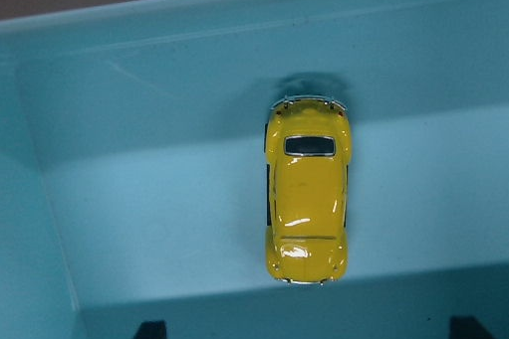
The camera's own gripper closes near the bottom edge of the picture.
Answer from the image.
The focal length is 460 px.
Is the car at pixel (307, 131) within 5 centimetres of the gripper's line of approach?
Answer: nope
